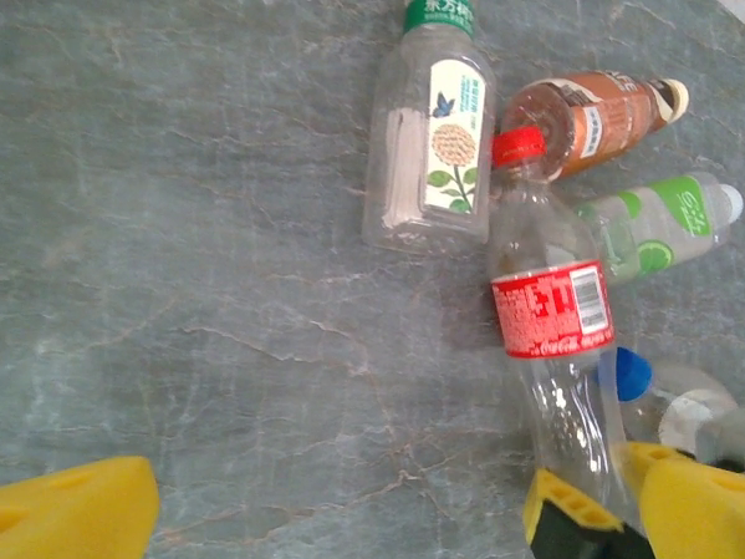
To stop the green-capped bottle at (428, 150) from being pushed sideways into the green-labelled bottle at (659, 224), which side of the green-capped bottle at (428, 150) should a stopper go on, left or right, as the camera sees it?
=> right
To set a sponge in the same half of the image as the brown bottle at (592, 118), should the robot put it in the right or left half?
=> right
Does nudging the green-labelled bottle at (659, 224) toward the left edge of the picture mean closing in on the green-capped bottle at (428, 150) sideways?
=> yes
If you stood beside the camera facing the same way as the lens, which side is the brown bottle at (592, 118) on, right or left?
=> right
